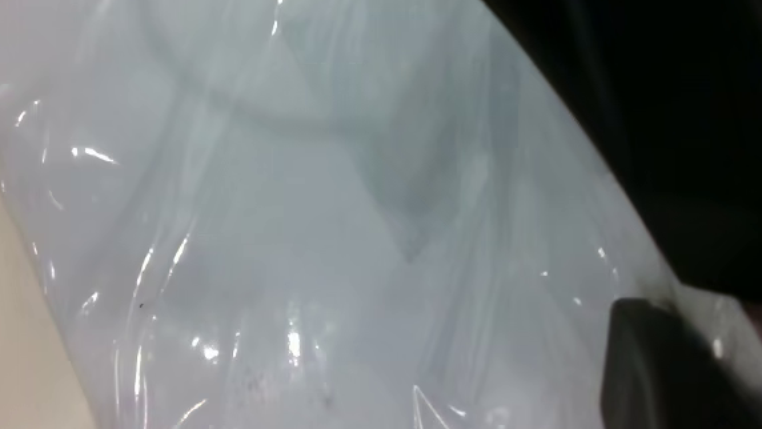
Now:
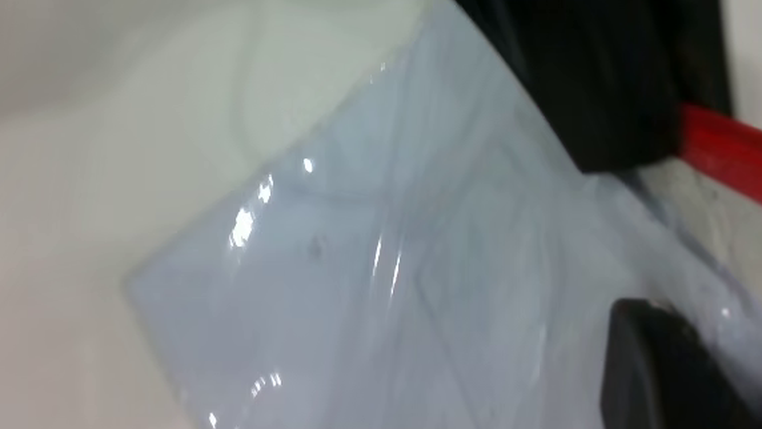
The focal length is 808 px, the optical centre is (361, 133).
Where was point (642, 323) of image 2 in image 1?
on the gripper
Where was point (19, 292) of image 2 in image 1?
out of view
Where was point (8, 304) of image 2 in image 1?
out of view
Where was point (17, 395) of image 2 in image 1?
out of view
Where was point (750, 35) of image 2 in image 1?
out of view
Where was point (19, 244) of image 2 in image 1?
out of view
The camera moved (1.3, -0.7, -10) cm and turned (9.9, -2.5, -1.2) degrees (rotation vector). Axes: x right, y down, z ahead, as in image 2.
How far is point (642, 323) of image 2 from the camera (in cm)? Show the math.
Match in image 1: it moves with the camera, so can't triangulate
Depth by eye ≈ 11.3 cm
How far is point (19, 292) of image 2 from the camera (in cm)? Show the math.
Match in image 1: out of view, so can't triangulate
Depth by eye ≈ 40.1 cm
